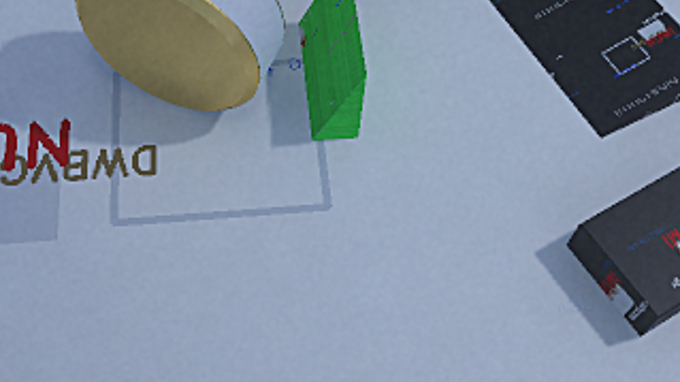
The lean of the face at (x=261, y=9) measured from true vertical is 29°.
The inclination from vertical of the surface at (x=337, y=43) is 24°.
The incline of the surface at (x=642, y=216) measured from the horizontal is 0°.
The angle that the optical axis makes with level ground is 61°.
